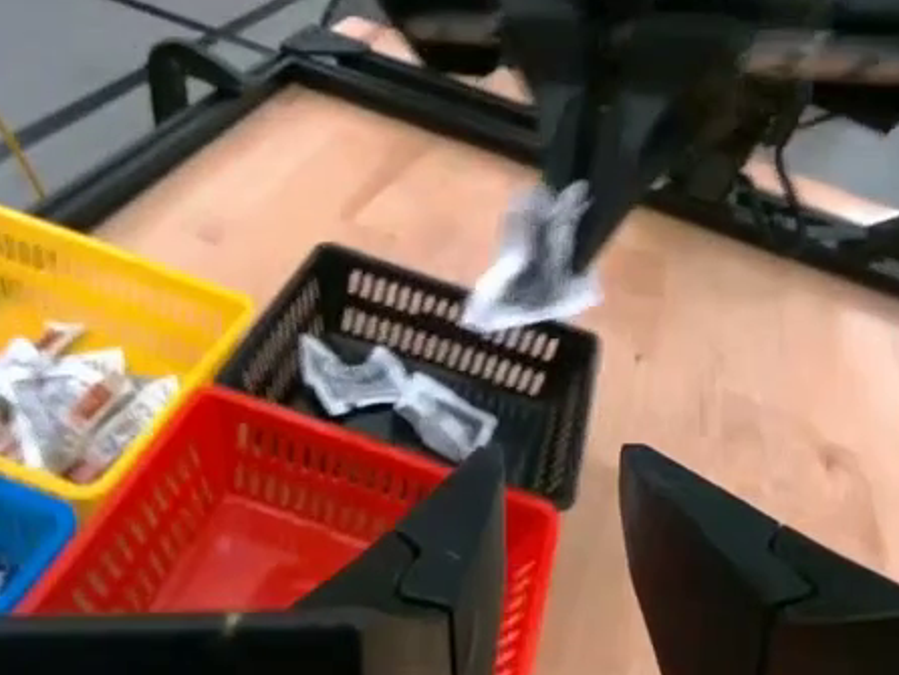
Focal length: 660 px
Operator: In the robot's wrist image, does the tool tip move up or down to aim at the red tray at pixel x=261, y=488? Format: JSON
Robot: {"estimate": "down"}
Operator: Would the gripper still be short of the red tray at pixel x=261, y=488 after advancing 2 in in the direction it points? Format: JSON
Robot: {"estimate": true}
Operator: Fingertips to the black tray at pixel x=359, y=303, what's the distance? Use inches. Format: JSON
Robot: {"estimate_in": 10.2}
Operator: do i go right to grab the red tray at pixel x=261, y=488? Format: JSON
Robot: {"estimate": false}
